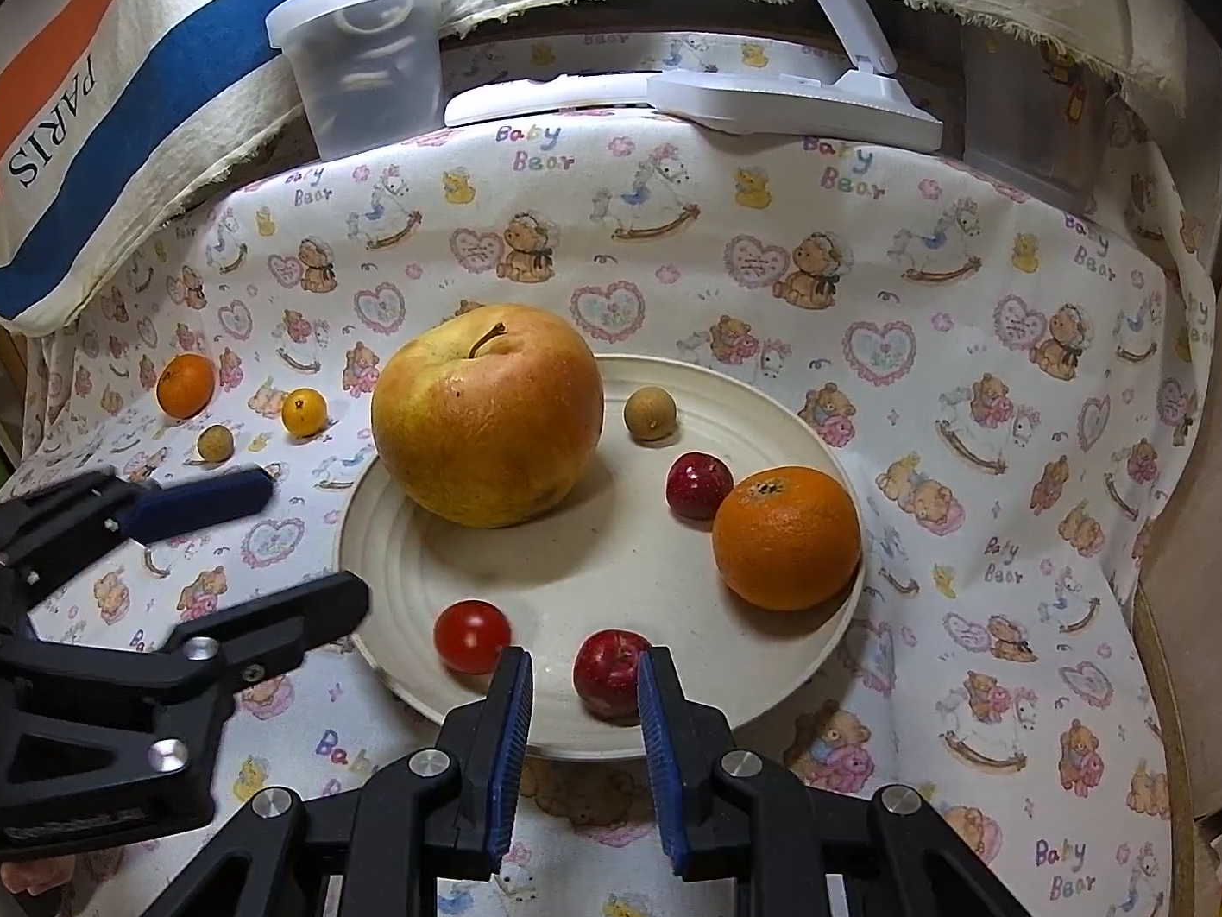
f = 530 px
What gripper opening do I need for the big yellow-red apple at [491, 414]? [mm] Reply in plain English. About 80 mm across.
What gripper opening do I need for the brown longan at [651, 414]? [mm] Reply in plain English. About 24 mm across.
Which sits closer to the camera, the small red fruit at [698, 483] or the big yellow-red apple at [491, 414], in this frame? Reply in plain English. the big yellow-red apple
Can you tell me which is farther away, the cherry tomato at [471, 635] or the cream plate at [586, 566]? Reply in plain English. It would be the cream plate.
